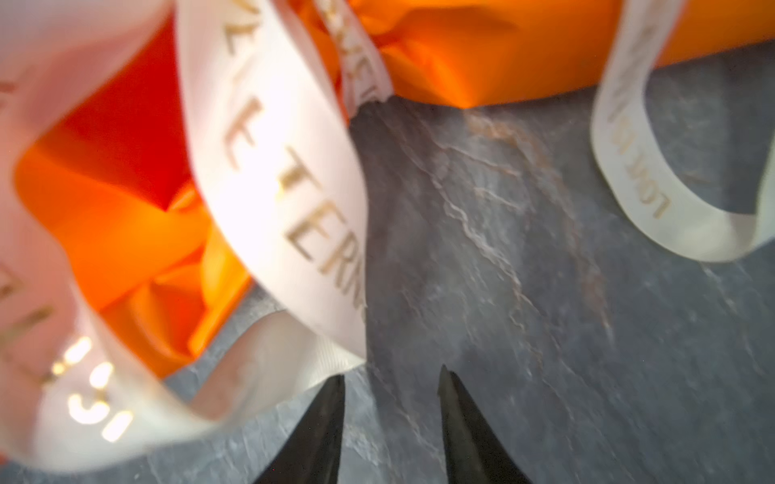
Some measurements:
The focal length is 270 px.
1. Find the left/right offset of the cream lettered ribbon at (709, 234) relative to the tips of the gripper. A rough figure will do.
13 centimeters right.
2. How much more must the gripper move forward for its fingers to be level with the cream lettered ribbon at (709, 234)? A rough figure will do.
4 centimeters.
3. Using the camera on my hand, how far up or down is the cream lettered ribbon at (709, 234) from where I point? A rough figure will do.
4 centimeters up.
